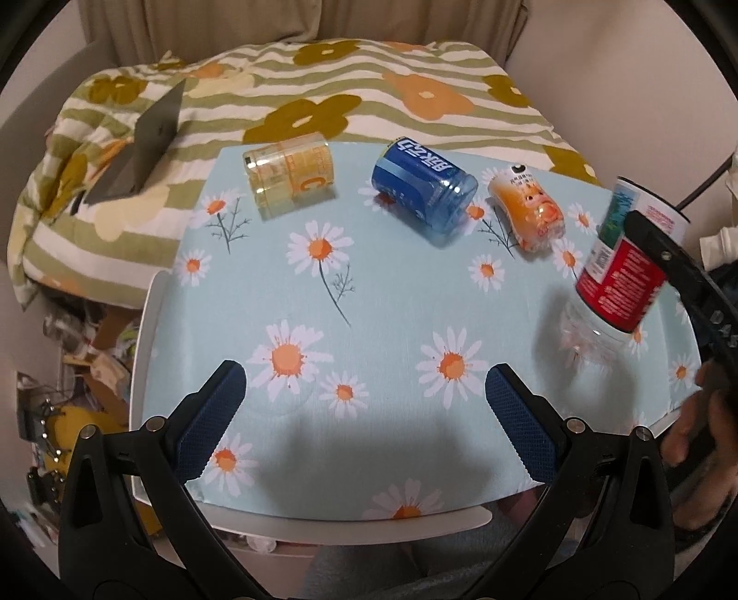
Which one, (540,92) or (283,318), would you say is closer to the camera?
(283,318)

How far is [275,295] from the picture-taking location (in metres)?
0.236

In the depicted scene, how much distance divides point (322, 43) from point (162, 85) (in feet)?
2.215

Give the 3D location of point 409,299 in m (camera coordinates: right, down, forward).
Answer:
(0.036, 0.015, 0.244)

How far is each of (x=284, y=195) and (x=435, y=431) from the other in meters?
0.245

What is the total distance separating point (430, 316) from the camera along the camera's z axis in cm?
23.9

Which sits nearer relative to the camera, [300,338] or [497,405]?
[497,405]

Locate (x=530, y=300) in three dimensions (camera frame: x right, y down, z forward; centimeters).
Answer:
(16.4, 1.8, 25.3)

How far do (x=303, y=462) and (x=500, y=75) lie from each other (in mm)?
1327

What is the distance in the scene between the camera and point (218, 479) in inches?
6.36

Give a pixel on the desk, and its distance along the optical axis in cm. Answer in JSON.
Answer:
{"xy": [406, 296], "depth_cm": 24.5}

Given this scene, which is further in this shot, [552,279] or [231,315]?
[552,279]

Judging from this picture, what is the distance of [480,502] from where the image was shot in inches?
6.58

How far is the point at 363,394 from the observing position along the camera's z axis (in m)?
0.207

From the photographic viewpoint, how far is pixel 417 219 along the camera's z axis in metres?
0.283

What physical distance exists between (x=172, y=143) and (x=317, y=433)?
0.838 metres

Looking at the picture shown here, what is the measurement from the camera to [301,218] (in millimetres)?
272

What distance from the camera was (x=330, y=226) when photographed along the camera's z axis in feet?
0.886
